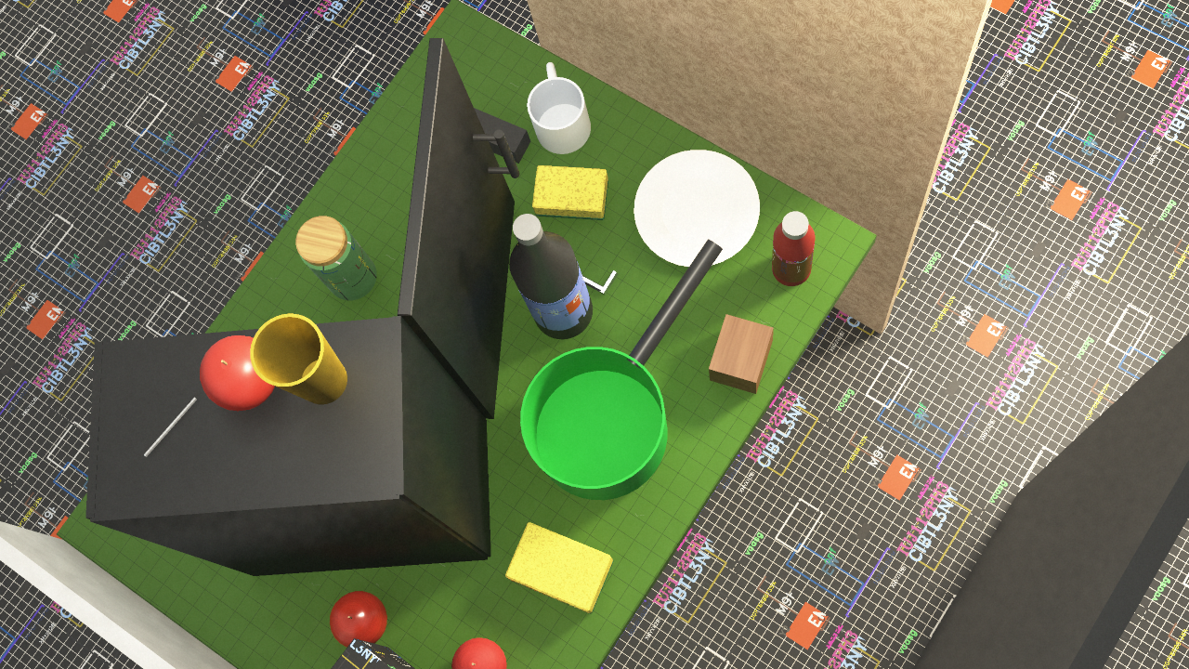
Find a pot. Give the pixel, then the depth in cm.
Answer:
[605,407], 172.2 cm

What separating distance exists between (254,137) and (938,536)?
153.8 centimetres

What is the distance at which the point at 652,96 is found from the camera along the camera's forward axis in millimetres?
2190

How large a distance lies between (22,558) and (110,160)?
1.450m

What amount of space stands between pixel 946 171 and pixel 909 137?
89.3 cm

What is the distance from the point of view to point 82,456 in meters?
2.658

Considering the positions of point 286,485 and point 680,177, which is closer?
point 286,485

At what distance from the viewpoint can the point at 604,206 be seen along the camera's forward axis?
1787 millimetres

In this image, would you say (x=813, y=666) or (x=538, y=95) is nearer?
(x=538, y=95)

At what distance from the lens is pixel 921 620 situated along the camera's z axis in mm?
2408

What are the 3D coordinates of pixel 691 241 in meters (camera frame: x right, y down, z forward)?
(0.123, -0.119, 1.771)

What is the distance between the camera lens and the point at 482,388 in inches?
65.23

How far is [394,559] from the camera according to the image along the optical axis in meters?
1.644

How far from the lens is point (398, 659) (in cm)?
162.8

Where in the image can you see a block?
(740, 354)

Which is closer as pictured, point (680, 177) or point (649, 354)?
point (649, 354)

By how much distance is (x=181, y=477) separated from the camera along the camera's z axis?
50.90 inches

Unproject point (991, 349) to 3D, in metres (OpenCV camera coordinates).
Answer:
(0.720, 0.028, 2.527)

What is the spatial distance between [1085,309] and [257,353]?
1.771 m
